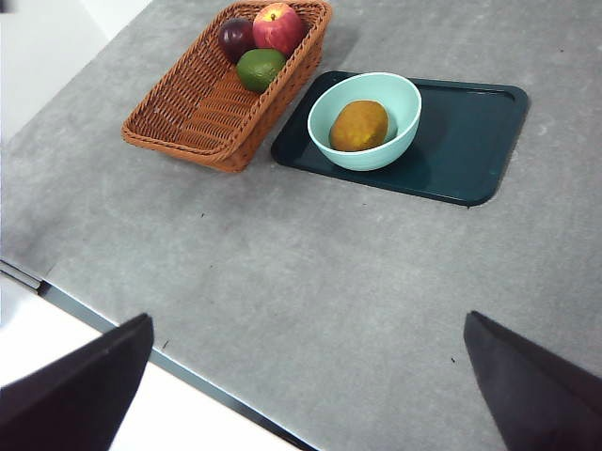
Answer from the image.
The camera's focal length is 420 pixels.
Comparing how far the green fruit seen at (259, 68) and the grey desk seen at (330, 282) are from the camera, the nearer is the grey desk.
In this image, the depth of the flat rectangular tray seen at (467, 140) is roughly 456 millimeters.
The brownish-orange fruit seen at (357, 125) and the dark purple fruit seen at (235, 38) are 259 millimeters apart.
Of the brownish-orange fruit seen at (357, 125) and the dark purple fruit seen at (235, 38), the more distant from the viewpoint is the dark purple fruit.
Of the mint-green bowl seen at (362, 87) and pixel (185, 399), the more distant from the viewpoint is the mint-green bowl seen at (362, 87).
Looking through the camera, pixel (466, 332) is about 124 millimeters away.
